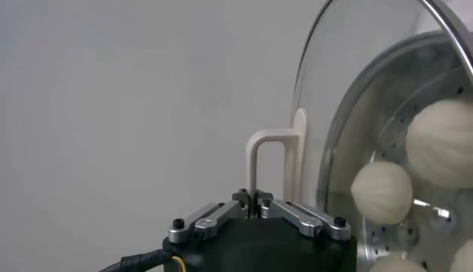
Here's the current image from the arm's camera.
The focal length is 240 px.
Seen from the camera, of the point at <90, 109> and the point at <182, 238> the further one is the point at <90, 109>.
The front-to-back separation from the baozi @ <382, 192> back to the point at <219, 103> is 10.3 inches.
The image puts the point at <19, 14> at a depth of 22.4 inches.
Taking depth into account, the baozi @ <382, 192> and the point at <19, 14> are 32.3 inches apart.
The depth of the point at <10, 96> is 23.5 inches.
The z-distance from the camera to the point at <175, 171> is 22.8 inches.
